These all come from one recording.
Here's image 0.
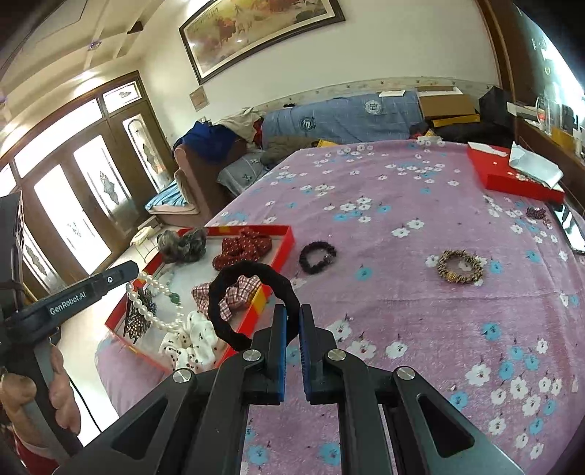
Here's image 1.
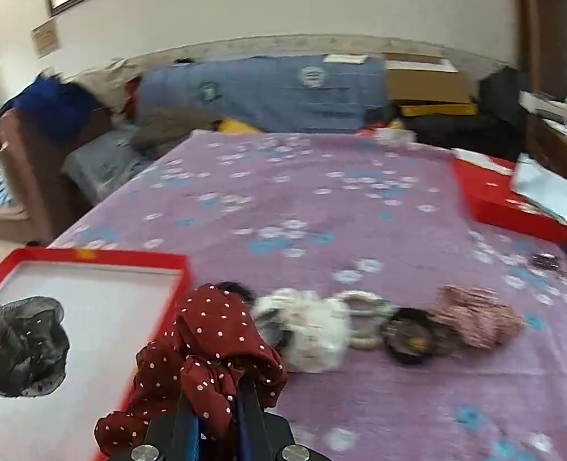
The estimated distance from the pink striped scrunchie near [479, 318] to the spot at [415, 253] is fourteen centimetres.
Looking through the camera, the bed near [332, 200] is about fifty-one centimetres away.
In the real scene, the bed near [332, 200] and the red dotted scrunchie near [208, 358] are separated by forty-three centimetres, point to point.
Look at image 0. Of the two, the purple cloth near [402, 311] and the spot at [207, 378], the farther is the purple cloth near [402, 311].
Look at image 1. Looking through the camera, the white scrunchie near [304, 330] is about twenty-five centimetres away.
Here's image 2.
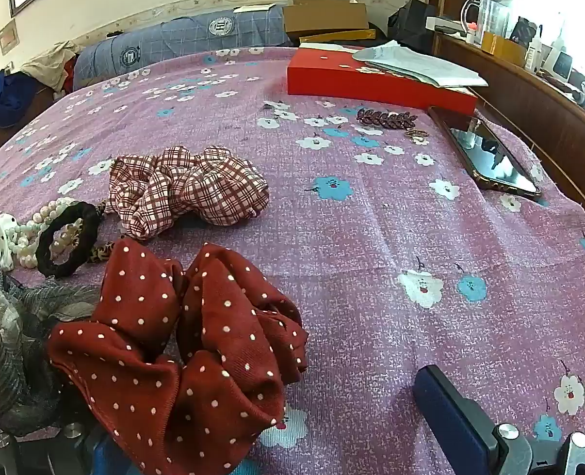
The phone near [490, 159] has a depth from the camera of twenty-three centimetres.
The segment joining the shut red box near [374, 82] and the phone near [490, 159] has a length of sixteen centimetres.
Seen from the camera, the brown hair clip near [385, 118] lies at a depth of twenty-six centimetres.
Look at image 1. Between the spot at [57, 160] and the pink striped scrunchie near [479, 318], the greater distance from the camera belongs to the spot at [57, 160].
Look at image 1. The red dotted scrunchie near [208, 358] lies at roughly eleven centimetres from the camera.
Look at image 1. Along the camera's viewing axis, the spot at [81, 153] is one hundred sixty centimetres out.
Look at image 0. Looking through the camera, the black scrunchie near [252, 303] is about twenty-five centimetres away.
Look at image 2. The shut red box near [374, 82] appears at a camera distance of thirty-one centimetres.
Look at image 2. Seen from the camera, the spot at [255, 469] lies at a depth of eight centimetres.
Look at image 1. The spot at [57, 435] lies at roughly nineteen centimetres from the camera.
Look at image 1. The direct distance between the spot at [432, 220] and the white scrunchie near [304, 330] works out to thirty-one centimetres.
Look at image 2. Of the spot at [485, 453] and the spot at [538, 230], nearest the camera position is the spot at [485, 453].
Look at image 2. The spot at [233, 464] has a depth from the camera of six centimetres.
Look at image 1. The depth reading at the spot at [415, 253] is forty centimetres.
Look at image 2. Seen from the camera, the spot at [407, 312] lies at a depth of thirteen centimetres.
